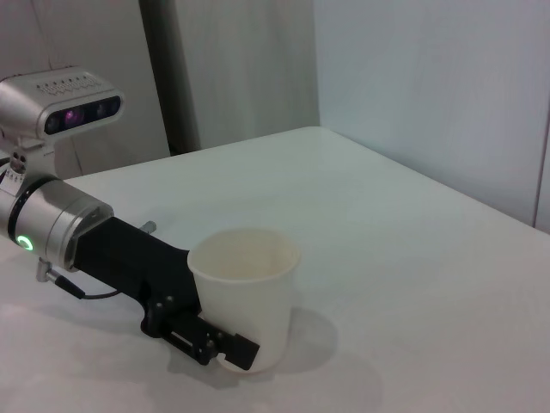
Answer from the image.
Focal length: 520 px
Give me the depth of the spot at pixel column 425, row 385. Use cm. Round it.
32 cm.
Between the spot at pixel column 534, row 33 and the spot at pixel column 124, row 212, how much farther out is the latter? Use cm. Round it.
13 cm.
Of the spot at pixel column 490, row 245 and the spot at pixel column 293, row 138, which has the smaller depth?
The spot at pixel column 490, row 245.
The spot at pixel column 382, row 323 is how far from the camera? Use cm. Round it.
38 cm.
Along the viewing direction, how far away is the spot at pixel column 488, row 383? Use cm. Round it.
32 cm.
Estimate, in the real 3D scene, the distance from the spot at pixel column 382, row 323 to the spot at pixel column 490, row 245. Use cm. Round it.
15 cm.
